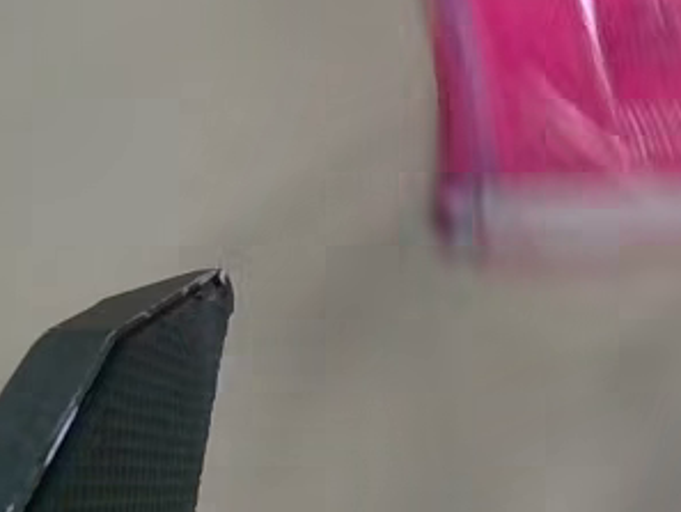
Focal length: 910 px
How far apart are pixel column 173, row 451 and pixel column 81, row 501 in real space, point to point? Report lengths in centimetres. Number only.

1.7

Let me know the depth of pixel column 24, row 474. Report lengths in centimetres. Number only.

6.6

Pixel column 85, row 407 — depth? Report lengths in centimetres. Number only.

7.2

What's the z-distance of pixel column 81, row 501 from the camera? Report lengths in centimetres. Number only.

7.0

